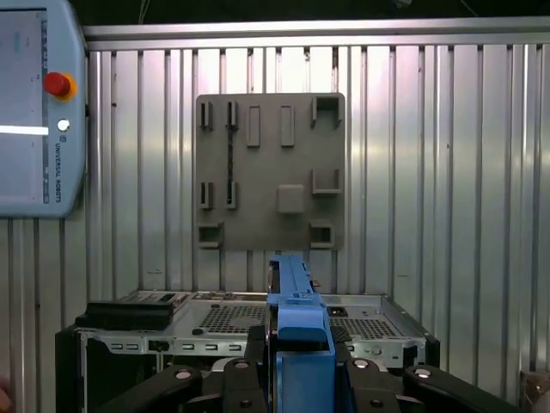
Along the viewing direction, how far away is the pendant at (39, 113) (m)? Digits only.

0.459

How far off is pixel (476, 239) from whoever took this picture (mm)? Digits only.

472

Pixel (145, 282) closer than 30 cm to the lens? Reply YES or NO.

NO

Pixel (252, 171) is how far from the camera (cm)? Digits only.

47.6

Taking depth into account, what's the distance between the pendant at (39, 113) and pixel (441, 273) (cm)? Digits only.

59.7

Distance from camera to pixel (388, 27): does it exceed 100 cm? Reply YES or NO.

NO

